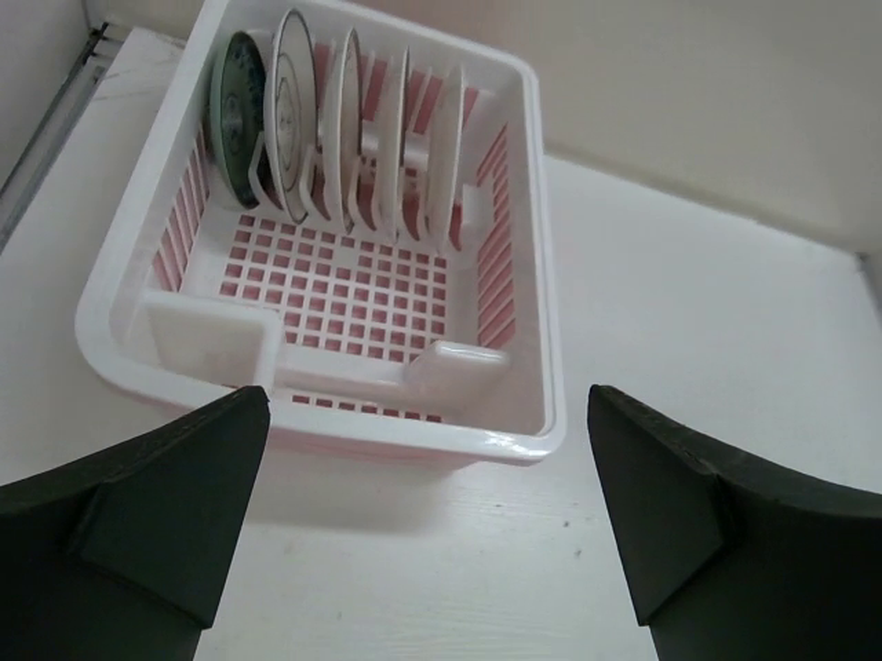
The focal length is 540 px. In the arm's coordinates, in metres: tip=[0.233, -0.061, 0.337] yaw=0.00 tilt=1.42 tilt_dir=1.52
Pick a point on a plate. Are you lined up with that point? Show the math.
Plate: pixel (237, 72)
Spot straight below the gripper: (306, 557)
Gap right in the picture: about -0.112 m
Gap up in the picture: about 0.354 m
Picture right, in the arm's axes = (cos(yaw), sin(yaw)) = (cos(0.00), sin(0.00)) = (1.000, 0.000)
Picture up, in the arm's axes = (-sin(yaw), cos(yaw)) = (0.000, 1.000)
Move = gap right * picture right + gap up * picture up = -0.112 * (1.000, 0.000) + 0.354 * (0.000, 1.000) = (-0.112, 0.354) m
Goal = tip + move = (0.233, -0.061) + (-0.112, 0.354) = (0.121, 0.293) m
Length of the move = sqrt((-0.112)^2 + 0.354^2) = 0.371 m
Lined up (within 0.02 m)? 0.371 >= 0.02, so no
